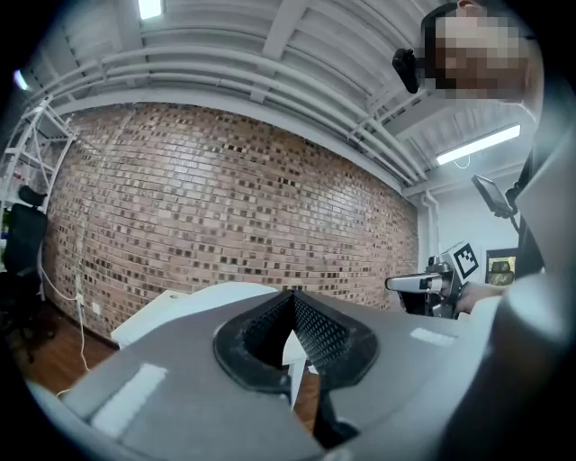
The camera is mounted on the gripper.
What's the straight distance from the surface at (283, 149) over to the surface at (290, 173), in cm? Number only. 26.8
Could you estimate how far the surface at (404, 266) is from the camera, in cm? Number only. 188.2
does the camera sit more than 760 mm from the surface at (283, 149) Yes.
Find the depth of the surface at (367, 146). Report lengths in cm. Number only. 142.2
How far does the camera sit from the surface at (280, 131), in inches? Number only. 48.3
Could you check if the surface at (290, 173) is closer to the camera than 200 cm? Yes.
